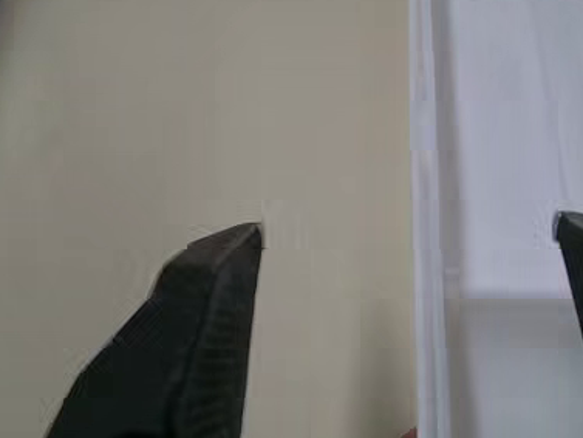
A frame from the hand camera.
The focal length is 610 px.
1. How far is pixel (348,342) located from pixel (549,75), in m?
approximately 0.108 metres
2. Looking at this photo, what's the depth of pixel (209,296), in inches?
approximately 3.0 inches
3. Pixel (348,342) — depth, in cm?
approximately 14.7 centimetres
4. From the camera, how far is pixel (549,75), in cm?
approximately 18.4 centimetres
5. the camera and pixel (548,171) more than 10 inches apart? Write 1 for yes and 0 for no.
0
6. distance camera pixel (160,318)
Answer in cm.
approximately 7.2 centimetres
